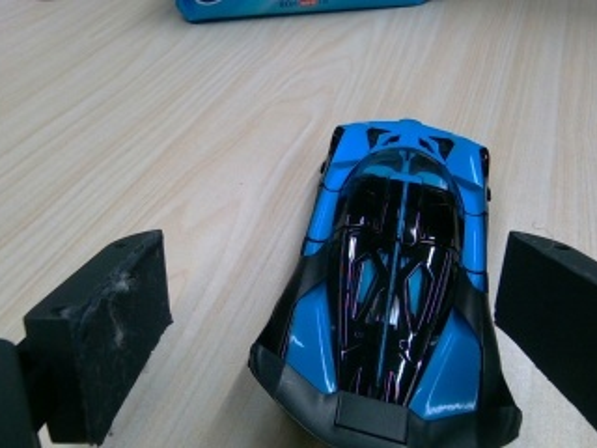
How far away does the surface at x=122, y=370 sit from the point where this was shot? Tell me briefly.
That's 75 mm.

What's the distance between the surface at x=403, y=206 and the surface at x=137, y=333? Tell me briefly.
Straight line: 93 mm.

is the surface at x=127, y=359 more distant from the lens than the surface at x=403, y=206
no

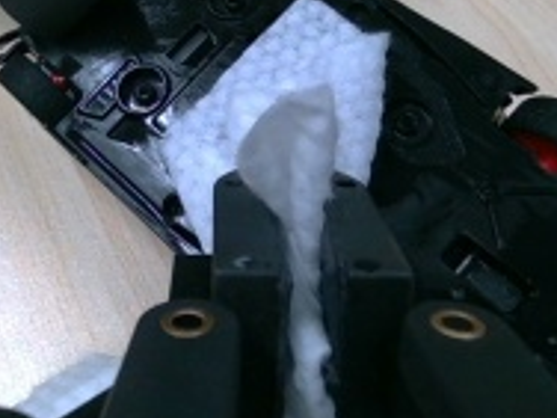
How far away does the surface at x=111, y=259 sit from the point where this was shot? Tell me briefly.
That's 145 mm.

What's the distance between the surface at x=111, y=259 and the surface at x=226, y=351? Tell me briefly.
Straight line: 87 mm.

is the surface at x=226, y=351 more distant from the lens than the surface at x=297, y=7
no

